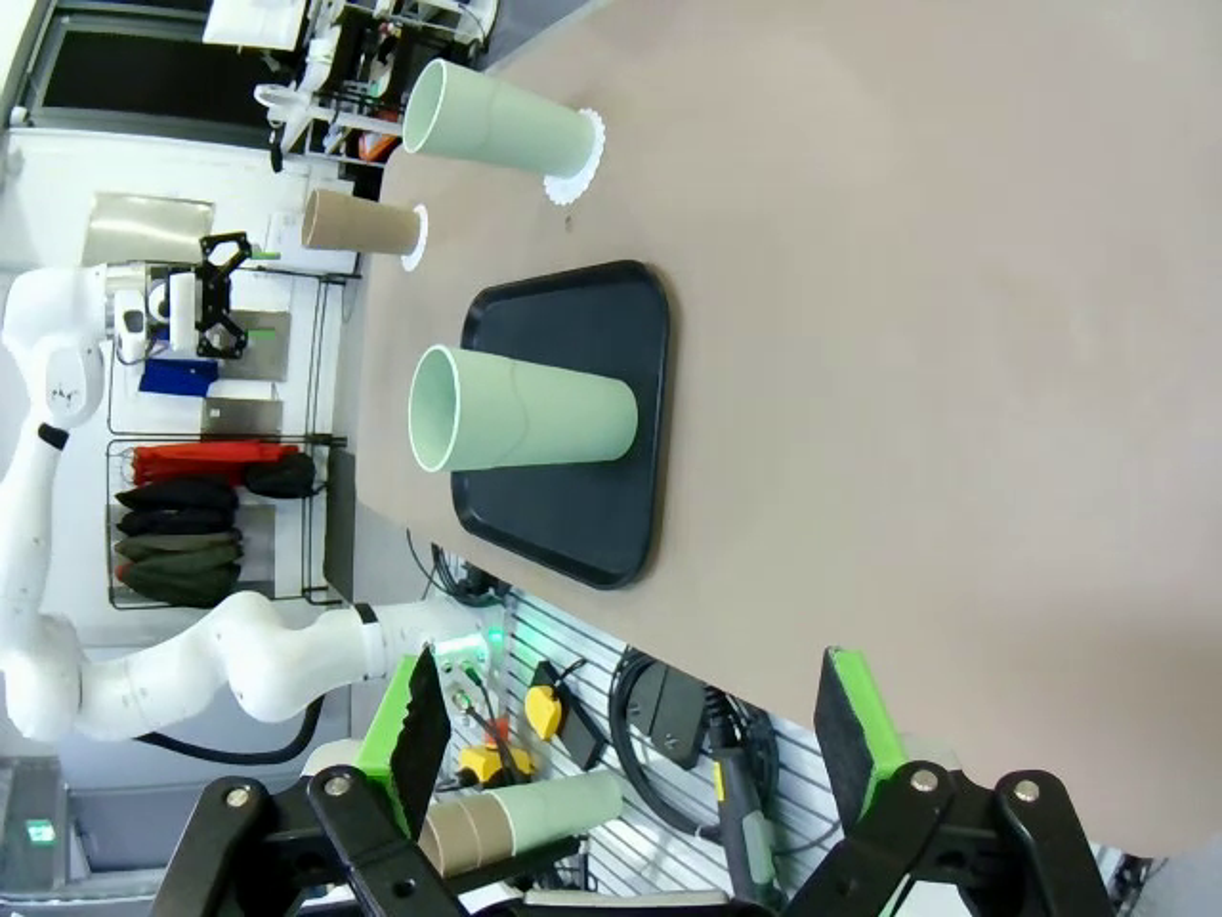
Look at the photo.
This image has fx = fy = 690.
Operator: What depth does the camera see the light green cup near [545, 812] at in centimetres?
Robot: 71.8
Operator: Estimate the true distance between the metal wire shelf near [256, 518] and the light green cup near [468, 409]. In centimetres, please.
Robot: 417.7
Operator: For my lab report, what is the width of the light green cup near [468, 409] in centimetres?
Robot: 7.2
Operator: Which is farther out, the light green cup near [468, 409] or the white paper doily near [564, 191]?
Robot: white paper doily
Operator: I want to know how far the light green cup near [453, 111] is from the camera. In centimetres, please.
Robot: 48.8
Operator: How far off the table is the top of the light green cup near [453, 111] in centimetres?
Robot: 16.0
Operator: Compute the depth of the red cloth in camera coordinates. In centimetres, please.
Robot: 357.1
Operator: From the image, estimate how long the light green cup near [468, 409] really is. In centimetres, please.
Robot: 17.1
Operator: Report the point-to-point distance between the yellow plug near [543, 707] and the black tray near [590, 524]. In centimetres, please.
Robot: 37.8
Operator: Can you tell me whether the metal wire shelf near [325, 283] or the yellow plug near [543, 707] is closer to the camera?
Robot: yellow plug
